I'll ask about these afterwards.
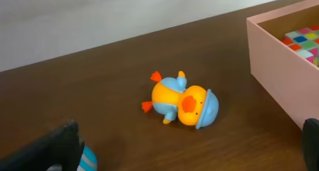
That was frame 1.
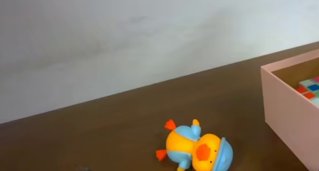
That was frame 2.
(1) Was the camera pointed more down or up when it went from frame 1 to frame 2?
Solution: up
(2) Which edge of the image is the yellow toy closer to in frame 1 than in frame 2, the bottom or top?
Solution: top
